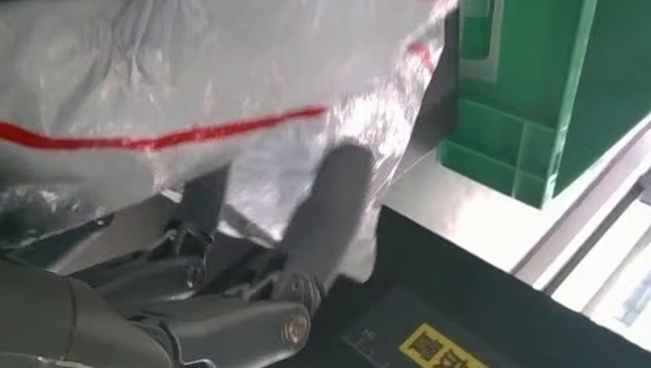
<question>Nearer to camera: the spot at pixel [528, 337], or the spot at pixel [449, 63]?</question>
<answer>The spot at pixel [528, 337]</answer>
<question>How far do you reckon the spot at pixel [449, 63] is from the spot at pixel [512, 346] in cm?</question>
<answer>25.2 centimetres</answer>
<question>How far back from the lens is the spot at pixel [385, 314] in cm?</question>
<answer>31.9 centimetres</answer>
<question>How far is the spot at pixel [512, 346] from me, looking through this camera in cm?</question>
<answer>29.8 centimetres</answer>
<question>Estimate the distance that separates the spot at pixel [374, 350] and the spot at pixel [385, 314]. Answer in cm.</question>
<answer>2.2 centimetres</answer>
